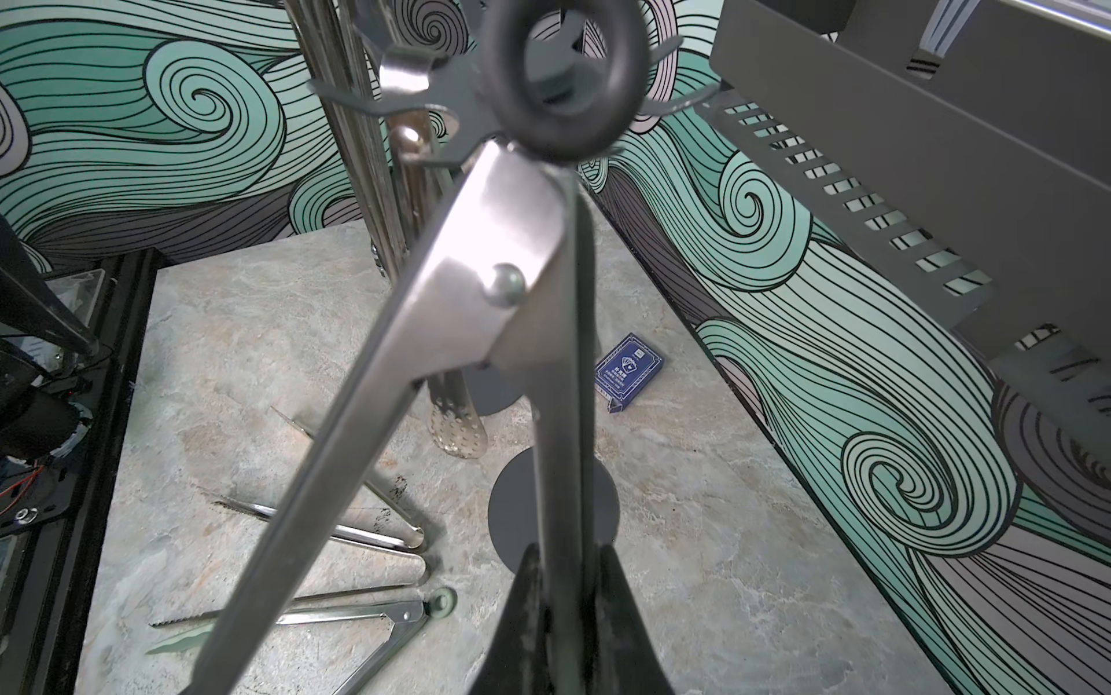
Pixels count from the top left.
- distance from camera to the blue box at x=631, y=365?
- 52.8 centimetres
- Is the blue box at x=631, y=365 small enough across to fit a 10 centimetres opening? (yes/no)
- yes
